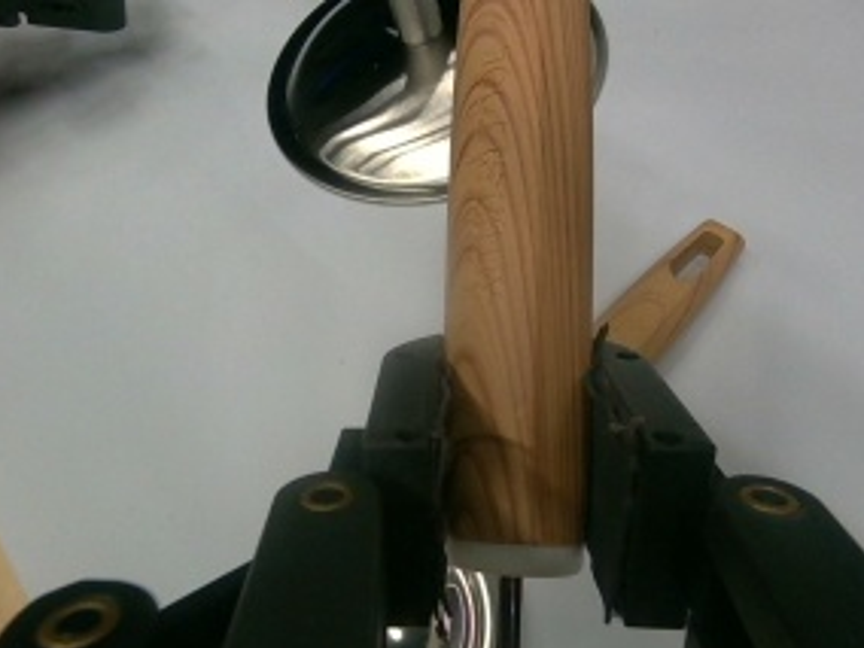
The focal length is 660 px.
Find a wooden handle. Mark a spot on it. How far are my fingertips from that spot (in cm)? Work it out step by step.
Where the fingertips would meet: pixel (495, 402), depth ≈ 11.2 cm
Wooden handle: pixel (521, 275), depth ≈ 9.8 cm
Forward = object depth - fingertip depth = 9.8 - 11.2 = -1.4 cm
Right of the fingertips ≈ 0.3 cm
Down from the fingertips ≈ -2.0 cm
Distance = √(forward² + right² + down²) = √((-1.4)² + 0.3² + (-2.0)²) = 2.5 cm
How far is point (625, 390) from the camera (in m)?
0.088
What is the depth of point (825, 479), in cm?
19.0
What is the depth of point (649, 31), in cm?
27.3
